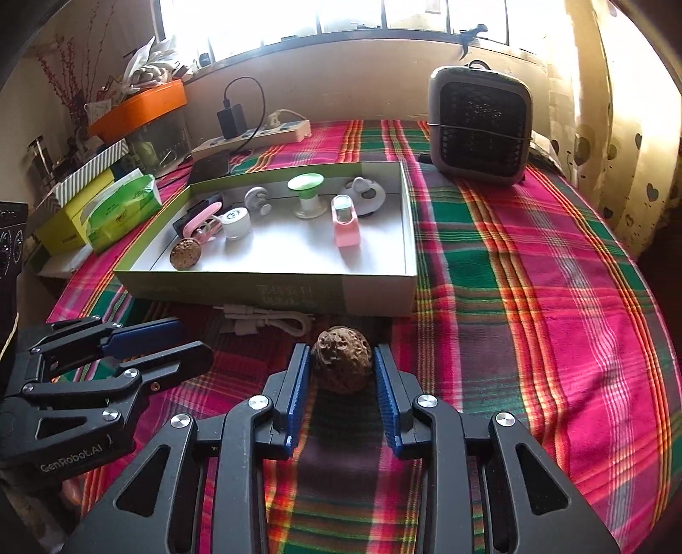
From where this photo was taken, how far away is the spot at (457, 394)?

4.6 inches

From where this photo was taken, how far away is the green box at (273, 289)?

5.8 inches

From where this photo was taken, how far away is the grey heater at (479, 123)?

8.0 inches

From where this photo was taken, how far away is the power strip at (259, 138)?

16.1 inches

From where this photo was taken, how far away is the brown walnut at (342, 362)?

4.2 inches

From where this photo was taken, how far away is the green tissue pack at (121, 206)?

10.7 inches

